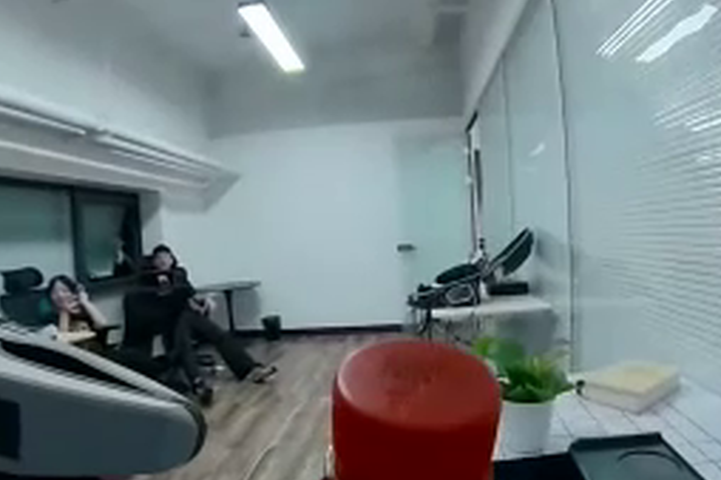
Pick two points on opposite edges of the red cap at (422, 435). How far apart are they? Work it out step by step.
True size ≈ 2.8 cm
Edges: (333, 435), (495, 435)
Apparent size = 495 − 333 = 162 px
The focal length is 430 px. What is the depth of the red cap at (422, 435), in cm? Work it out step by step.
Distance = focal length × true size / apparent size = 430 × 2.8 / 162 = 7.4 cm
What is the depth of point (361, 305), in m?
4.981
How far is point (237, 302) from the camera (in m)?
4.966
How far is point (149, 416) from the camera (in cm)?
13.1
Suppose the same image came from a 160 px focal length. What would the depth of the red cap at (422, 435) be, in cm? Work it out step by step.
Distance = focal length × true size / apparent size = 160 × 2.8 / 162 = 2.8 cm
